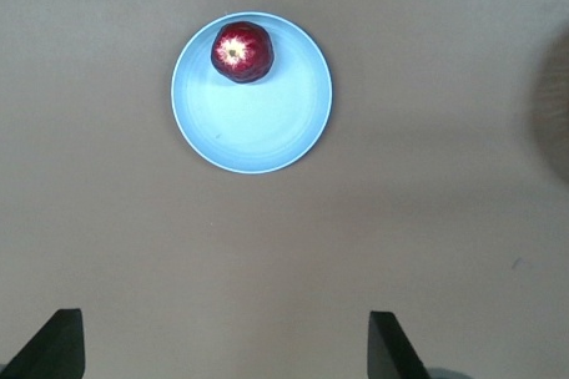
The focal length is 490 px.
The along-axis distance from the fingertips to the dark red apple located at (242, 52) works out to 37.9 centimeters.
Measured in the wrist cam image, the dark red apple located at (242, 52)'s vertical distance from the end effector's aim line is 14.4 centimeters up.
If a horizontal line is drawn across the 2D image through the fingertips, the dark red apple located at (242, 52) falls above it.
